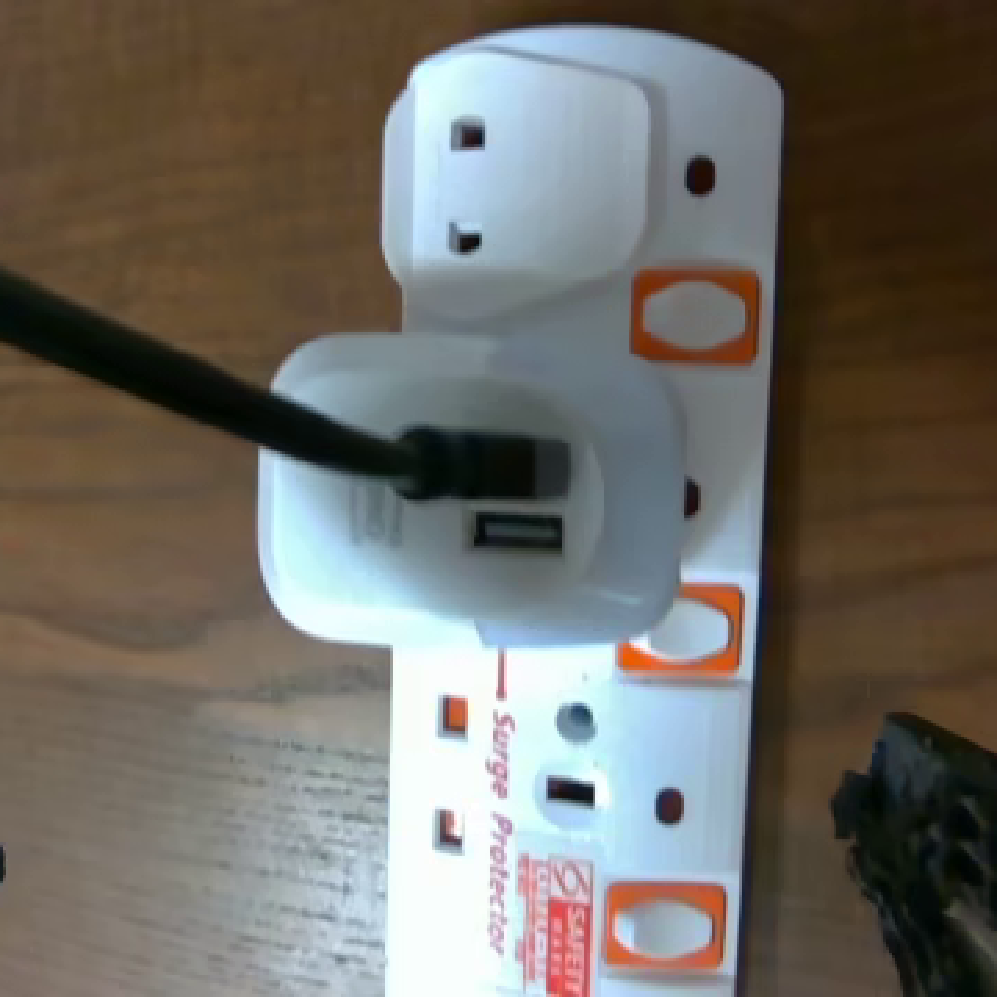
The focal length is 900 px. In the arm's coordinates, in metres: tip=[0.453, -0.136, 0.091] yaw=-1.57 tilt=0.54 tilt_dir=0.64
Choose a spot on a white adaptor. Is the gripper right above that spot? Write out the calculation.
White adaptor: at (580, 137)
Going straight down, the gripper lands at: (513, 684)
Offset right in the picture ≈ 0.012 m
Offset up in the picture ≈ 0.096 m
Picture right, in the arm's axes = (cos(yaw), sin(yaw)) = (cos(-1.57), sin(-1.57)) = (0.001, -1.000)
Picture up, in the arm's axes = (-sin(yaw), cos(yaw)) = (1.000, 0.001)
Move = offset right × picture right + offset up × picture up = 0.012 × (0.001, -1.000) + 0.096 × (1.000, 0.001) = (0.096, -0.012) m
Target = tip + move = (0.453, -0.136) + (0.096, -0.012) = (0.549, -0.148) m
Distance to move = √(0.096² + (-0.012)²) = 0.097 m
Lined up (within 0.02 m)? 0.097 ≥ 0.02, so no
